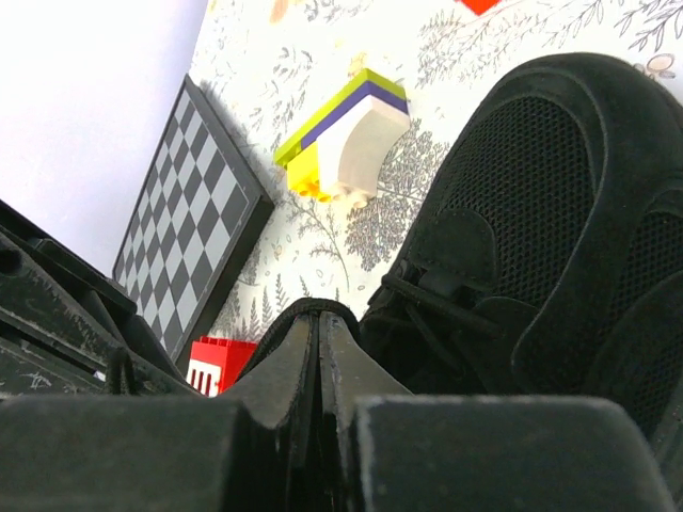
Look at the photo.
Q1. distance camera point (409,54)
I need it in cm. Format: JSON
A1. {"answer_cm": 28.4}

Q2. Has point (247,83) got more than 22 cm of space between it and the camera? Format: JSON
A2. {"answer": true}

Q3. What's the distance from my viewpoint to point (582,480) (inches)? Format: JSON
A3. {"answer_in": 1.2}

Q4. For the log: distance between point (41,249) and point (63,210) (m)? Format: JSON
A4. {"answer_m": 0.582}

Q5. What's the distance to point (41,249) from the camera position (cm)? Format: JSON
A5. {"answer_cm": 16.2}

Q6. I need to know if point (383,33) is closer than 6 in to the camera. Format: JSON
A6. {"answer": false}

